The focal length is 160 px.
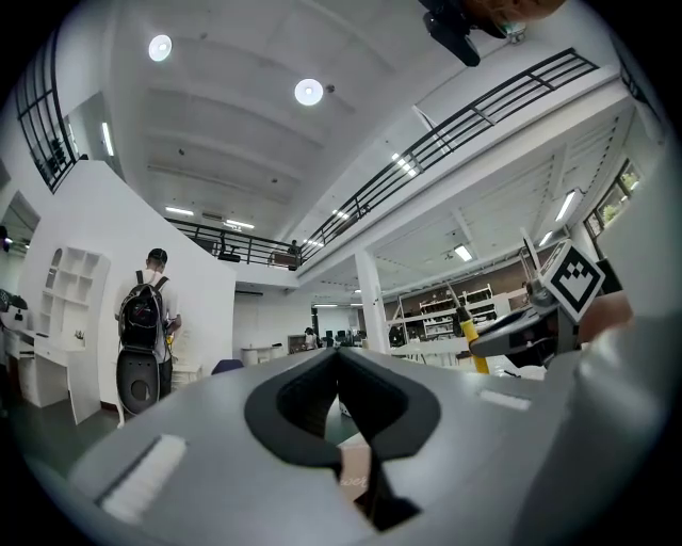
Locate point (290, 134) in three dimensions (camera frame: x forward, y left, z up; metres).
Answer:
(3.910, 1.475, 4.108)

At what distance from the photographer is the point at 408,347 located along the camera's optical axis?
2.233 metres

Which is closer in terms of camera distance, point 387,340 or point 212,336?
point 212,336

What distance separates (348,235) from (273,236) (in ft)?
20.796

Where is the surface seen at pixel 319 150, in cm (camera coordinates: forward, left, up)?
(454.1, 65.4, 391.8)

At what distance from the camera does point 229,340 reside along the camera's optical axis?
1837 millimetres

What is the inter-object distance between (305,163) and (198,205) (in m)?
4.804

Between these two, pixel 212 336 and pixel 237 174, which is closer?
pixel 212 336

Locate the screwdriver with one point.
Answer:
(467,328)

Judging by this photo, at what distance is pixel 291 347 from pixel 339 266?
139.36 inches

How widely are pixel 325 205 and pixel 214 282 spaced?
590.8cm

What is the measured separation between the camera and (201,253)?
193.9cm

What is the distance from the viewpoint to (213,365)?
1.575 metres

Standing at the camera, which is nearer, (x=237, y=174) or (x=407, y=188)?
(x=407, y=188)

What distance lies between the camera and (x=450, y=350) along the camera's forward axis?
1.742m

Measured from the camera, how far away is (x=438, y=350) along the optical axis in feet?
6.073

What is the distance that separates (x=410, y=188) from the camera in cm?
196.5

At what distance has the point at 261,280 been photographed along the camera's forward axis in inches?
152.64
